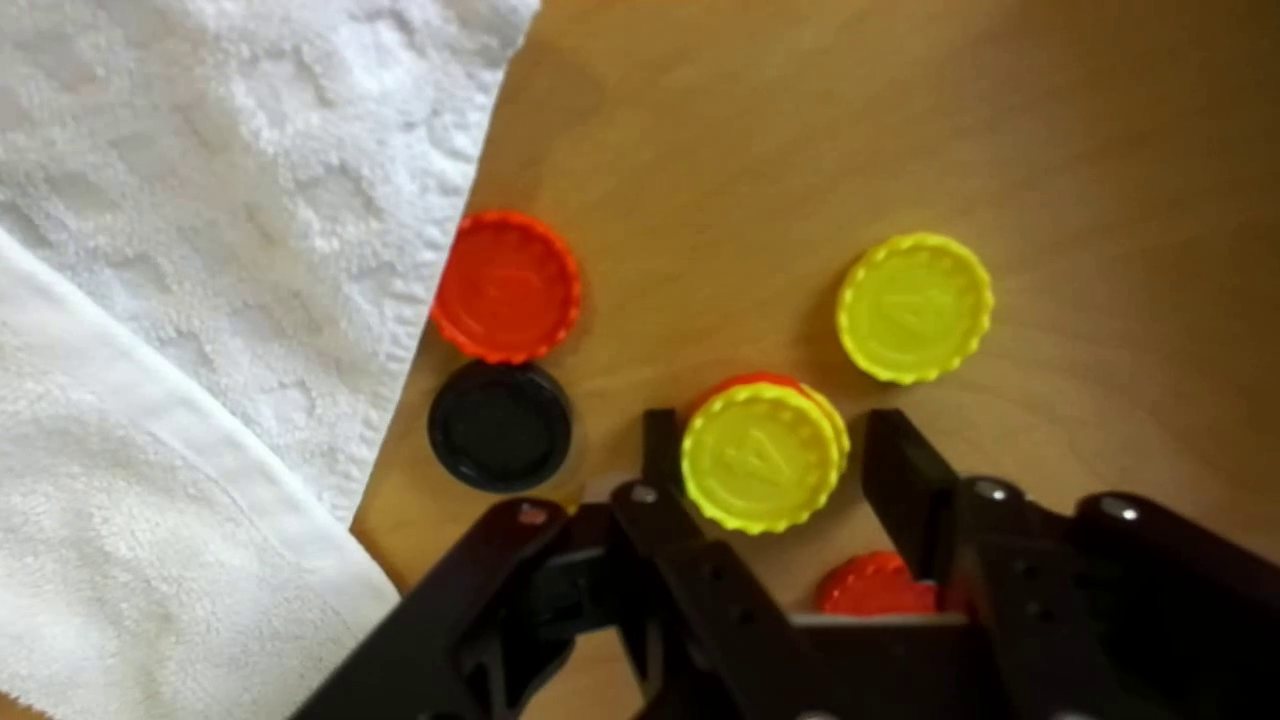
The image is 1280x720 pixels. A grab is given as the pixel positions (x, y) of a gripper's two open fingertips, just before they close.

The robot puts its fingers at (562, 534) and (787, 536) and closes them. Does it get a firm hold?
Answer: No

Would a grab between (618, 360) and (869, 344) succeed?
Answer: No

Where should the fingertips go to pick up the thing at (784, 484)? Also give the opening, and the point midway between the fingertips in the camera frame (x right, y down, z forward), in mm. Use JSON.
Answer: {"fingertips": [[639, 475], [886, 402]], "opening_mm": 58, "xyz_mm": [26, 17, 165]}

